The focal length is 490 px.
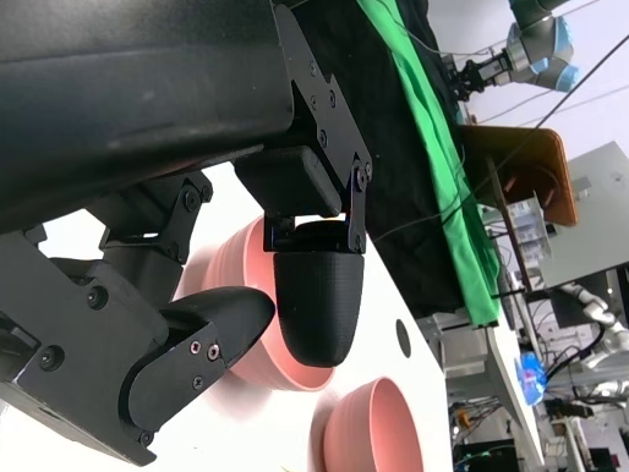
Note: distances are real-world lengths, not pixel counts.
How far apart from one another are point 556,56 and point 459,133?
0.35 metres

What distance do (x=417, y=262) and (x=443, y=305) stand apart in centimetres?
15.3

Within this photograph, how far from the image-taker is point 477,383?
160.1 cm

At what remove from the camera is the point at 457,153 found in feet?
3.86

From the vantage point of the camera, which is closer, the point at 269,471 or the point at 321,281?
the point at 321,281

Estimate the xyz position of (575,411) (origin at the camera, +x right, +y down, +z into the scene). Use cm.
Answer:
(176.3, 118.7, 324.5)

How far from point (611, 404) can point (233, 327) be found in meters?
3.63

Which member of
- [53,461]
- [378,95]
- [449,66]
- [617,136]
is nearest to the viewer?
[53,461]

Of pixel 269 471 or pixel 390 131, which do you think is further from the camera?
pixel 390 131

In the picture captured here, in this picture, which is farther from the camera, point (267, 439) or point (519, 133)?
point (519, 133)

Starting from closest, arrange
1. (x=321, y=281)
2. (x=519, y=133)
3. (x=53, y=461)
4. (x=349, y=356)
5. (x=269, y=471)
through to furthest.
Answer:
(x=321, y=281)
(x=53, y=461)
(x=269, y=471)
(x=349, y=356)
(x=519, y=133)

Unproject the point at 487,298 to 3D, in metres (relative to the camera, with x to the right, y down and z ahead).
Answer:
(0.410, 0.150, 1.153)

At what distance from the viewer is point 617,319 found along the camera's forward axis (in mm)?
2840

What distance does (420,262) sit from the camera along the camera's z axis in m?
1.11

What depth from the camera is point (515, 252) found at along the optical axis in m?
1.11

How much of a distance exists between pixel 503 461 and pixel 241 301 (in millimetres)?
3088

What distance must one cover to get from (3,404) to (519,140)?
1.20m

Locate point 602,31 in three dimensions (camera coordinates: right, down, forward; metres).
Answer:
(1.048, -0.746, 1.805)

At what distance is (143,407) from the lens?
94 mm

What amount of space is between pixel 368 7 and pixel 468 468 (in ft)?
8.99

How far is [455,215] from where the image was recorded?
103.4 centimetres

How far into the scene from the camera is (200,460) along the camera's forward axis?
293mm

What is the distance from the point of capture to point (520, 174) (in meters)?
1.20
